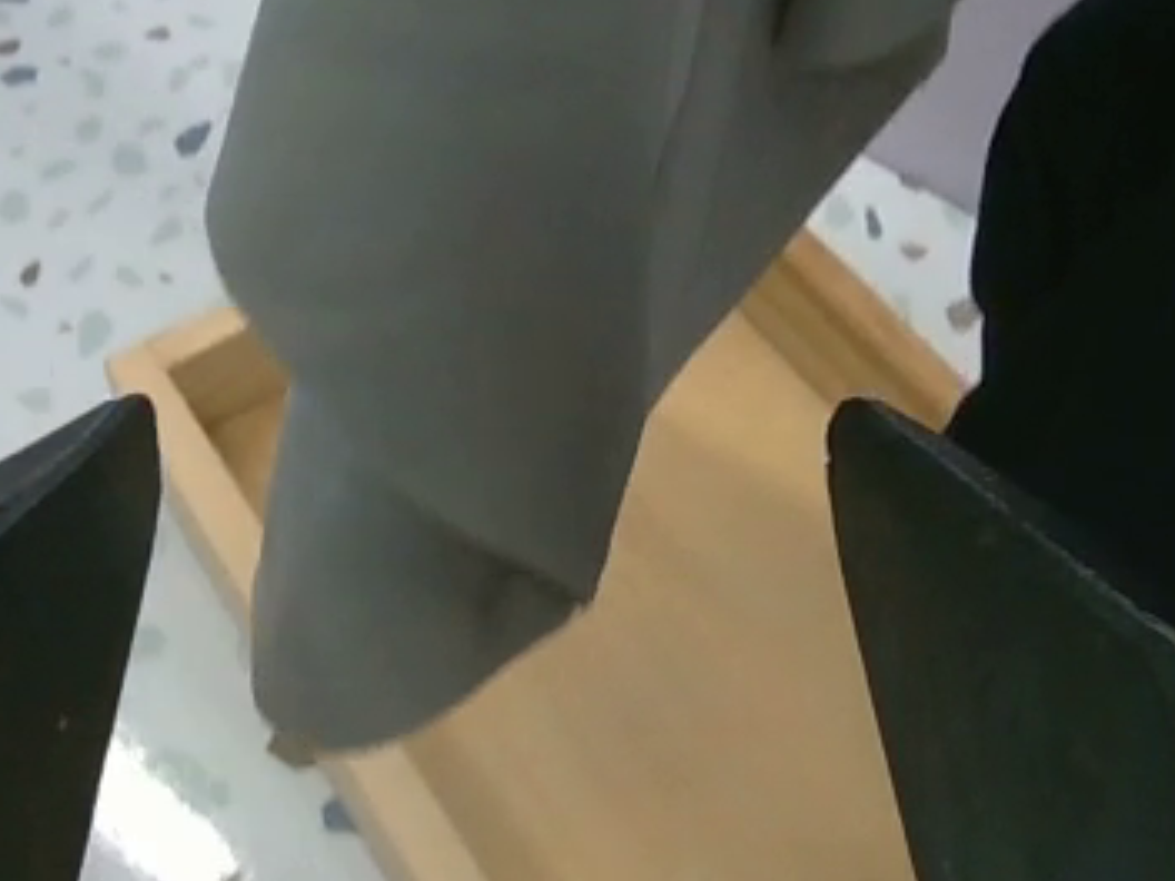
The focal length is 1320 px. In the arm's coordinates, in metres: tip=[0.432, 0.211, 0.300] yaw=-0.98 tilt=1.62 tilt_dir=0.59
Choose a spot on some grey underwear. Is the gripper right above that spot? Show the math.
Grey underwear: at (579, 55)
Going straight down, the gripper lands at: (491, 431)
Offset right in the picture ≈ 0.005 m
Offset up in the picture ≈ -0.009 m (measured in the arm's xy plane; from this camera angle, the point appears above the landing spot)
Picture right, in the arm's axes = (cos(yaw), sin(yaw)) = (cos(-0.98), sin(-0.98)) = (0.557, -0.830)
Picture up, in the arm's axes = (-sin(yaw), cos(yaw)) = (0.830, 0.557)
Move = offset right · picture right + offset up · picture up = 0.005 · (0.557, -0.830) + (-0.009) · (0.830, 0.557) = (-0.005, -0.009) m
Target = tip + move = (0.432, 0.211) + (-0.005, -0.009) = (0.427, 0.202) m
Length of the move = √((-0.005)² + (-0.009)²) = 0.010 m
Lined up (within 0.02 m)? 0.010 < 0.02, so yes
